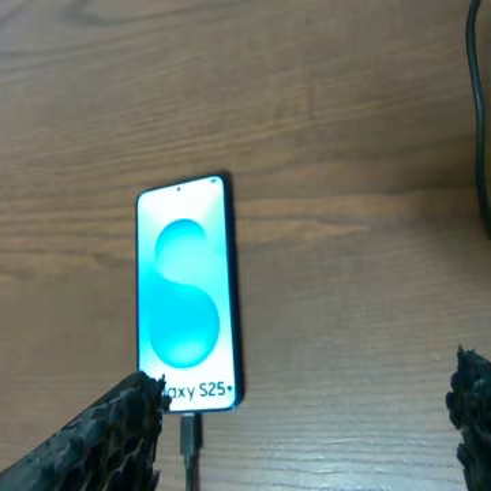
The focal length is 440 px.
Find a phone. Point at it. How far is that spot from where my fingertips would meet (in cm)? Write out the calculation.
Where the fingertips would meet: pixel (289, 406), depth ≈ 9.5 cm
Phone: pixel (187, 254), depth ≈ 30.7 cm
Forward = object depth - fingertip depth = 30.7 - 9.5 = 21.2 cm
Right of the fingertips ≈ -7.1 cm
Down from the fingertips ≈ -2.7 cm
Straight-line distance = √(forward² + right² + down²) = √(21.2² + (-7.1)² + (-2.7)²) = 22.5 cm
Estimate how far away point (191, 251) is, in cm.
30.6
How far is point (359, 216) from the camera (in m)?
0.284
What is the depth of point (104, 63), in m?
0.385
